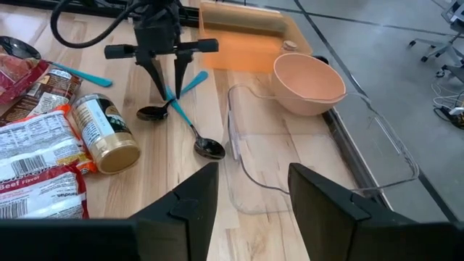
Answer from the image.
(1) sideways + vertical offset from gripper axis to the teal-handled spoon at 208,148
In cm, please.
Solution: left by 4.9 centimetres, down by 9.9 centimetres
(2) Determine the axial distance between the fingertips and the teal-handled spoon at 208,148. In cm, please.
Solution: 24.3 centimetres
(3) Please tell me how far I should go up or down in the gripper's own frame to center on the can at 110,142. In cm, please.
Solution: down by 6.3 centimetres
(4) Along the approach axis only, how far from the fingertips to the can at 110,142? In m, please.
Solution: 0.181 metres
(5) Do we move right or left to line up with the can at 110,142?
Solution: left
